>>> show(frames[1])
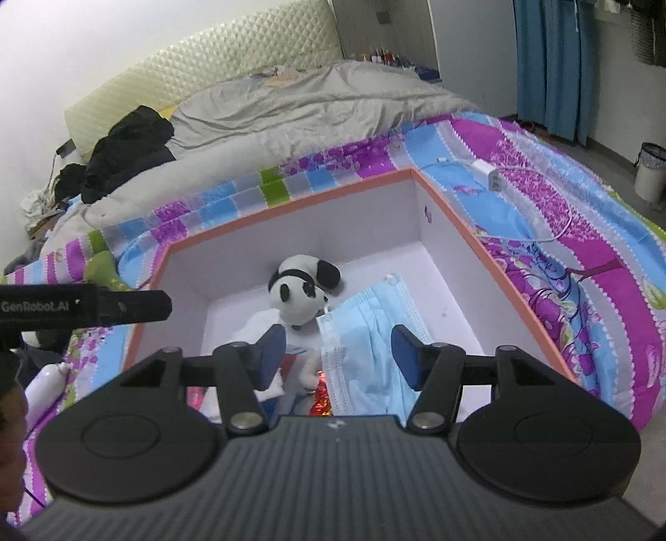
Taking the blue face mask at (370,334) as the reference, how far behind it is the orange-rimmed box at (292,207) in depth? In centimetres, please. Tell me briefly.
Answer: My estimate is 10.5 cm.
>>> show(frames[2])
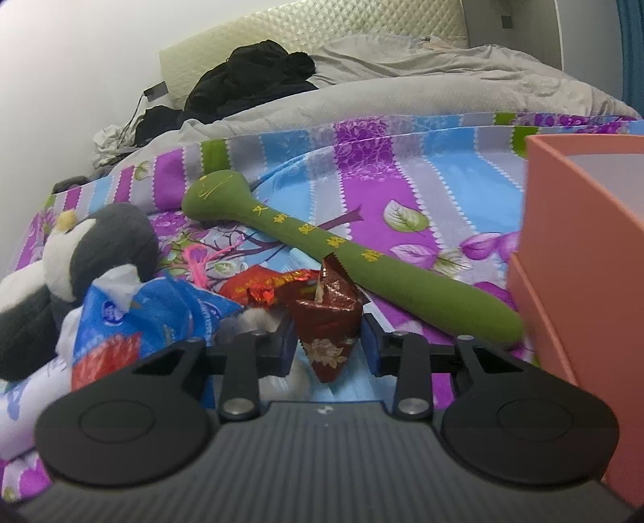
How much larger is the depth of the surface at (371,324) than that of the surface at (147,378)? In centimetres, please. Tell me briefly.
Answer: About 6.9 cm.
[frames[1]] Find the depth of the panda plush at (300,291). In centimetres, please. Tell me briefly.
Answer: Its depth is about 33.6 cm.
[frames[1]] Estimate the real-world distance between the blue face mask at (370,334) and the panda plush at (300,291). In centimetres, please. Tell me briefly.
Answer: 10.5 cm or so.
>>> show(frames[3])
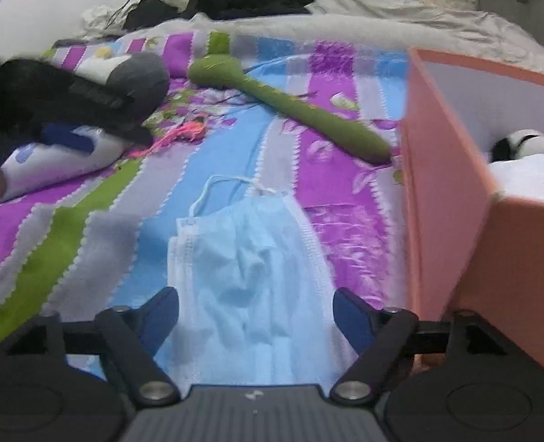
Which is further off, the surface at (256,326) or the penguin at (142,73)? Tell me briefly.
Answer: The penguin at (142,73), by depth.
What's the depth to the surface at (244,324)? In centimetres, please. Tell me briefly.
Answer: 18.6 cm or so.
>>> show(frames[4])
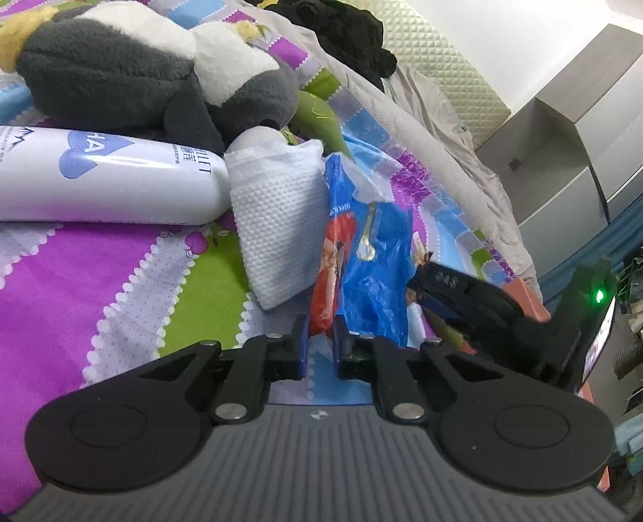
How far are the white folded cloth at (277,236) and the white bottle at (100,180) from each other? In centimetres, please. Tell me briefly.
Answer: Roughly 12.6 cm.
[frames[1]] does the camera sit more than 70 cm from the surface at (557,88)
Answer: Yes.
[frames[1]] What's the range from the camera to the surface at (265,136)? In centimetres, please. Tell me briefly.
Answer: I'd say 66.3 cm.
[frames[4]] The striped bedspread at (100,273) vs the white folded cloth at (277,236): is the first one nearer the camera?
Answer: Yes.
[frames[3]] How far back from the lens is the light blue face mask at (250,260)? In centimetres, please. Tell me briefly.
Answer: 21.1 cm from the camera.
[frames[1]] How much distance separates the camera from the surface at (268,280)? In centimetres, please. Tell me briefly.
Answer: Estimated at 42.5 cm.
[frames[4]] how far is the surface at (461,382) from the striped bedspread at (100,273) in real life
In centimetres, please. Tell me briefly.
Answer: It's about 19.1 cm.
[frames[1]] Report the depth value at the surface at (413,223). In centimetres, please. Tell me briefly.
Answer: That's 40.1 cm.
